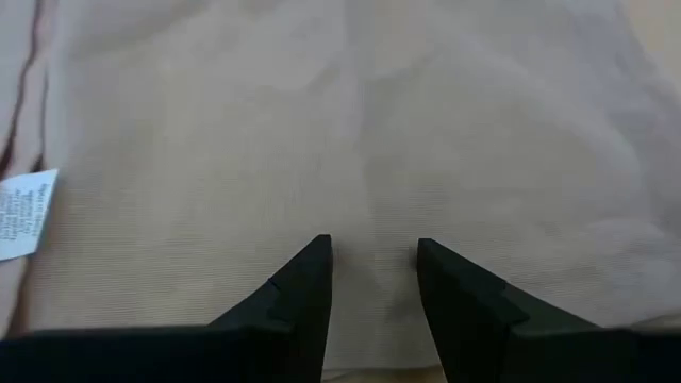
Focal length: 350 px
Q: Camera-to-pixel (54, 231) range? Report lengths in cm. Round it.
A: 11
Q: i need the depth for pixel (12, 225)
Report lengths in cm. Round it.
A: 11
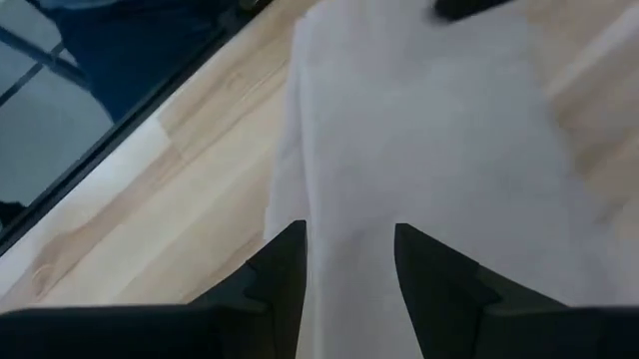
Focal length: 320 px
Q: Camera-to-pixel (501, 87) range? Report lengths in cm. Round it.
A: 17
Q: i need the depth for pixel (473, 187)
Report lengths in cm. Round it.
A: 16
